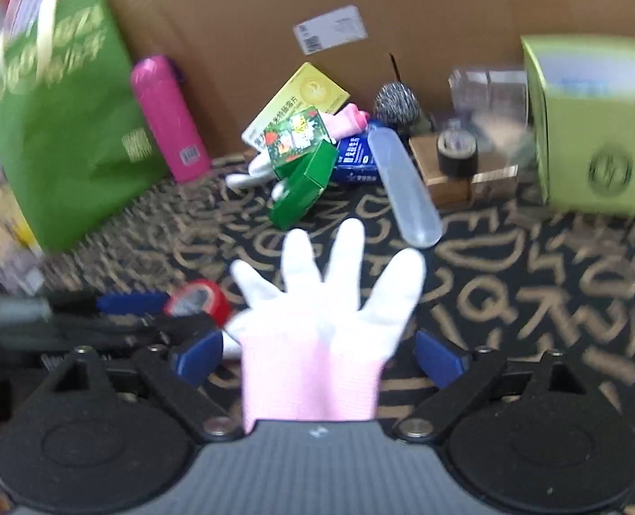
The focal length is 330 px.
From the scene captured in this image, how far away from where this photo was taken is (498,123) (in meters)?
0.274

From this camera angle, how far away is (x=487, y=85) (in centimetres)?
26.9

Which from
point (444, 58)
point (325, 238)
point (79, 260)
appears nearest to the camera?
point (325, 238)

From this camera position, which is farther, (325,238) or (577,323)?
(325,238)

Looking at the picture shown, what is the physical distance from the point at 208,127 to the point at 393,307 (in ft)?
1.448

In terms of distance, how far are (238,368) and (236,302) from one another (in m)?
0.059

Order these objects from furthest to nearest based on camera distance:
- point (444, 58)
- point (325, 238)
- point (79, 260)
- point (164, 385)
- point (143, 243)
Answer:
point (79, 260) > point (143, 243) > point (444, 58) > point (325, 238) > point (164, 385)

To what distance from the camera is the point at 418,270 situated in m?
0.196

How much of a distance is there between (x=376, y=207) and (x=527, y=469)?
239 millimetres

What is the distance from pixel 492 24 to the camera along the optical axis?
0.804ft

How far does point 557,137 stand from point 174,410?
0.756 feet

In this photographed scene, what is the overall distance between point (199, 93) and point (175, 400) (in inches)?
19.34

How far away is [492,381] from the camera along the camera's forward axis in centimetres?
7.3

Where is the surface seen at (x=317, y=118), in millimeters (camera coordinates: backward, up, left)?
(-314, 138, 0)

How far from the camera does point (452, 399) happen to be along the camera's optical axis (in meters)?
0.067

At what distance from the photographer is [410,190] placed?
238 millimetres

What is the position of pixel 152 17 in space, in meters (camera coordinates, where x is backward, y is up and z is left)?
(-0.361, 0.357, 0.247)

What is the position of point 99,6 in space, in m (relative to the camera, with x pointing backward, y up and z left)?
(-0.337, 0.402, 0.352)

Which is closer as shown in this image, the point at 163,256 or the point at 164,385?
the point at 164,385

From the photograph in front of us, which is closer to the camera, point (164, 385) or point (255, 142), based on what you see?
point (164, 385)

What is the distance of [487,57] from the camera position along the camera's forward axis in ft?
0.895

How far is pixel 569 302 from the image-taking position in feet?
0.473
